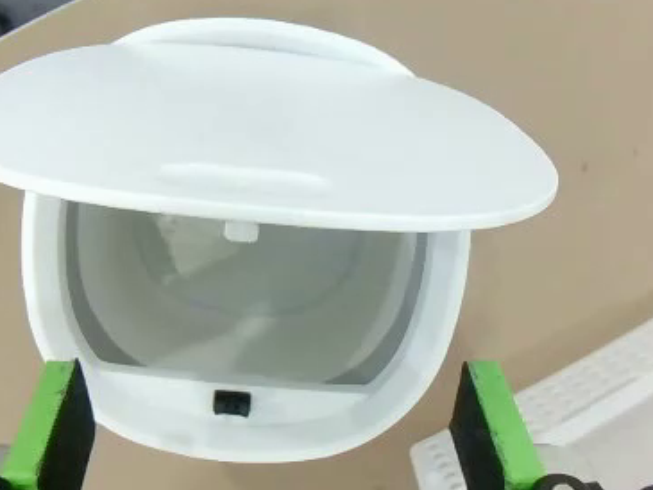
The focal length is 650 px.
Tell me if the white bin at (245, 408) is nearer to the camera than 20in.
yes
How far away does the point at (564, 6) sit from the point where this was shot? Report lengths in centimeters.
It's 31.8cm away.
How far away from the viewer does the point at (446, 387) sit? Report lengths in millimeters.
About 346mm from the camera.
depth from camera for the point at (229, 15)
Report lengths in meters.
It's about 0.302m away.
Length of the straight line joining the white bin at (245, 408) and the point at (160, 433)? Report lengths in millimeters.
Best guess: 28mm.
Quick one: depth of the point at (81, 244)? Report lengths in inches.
7.8in.
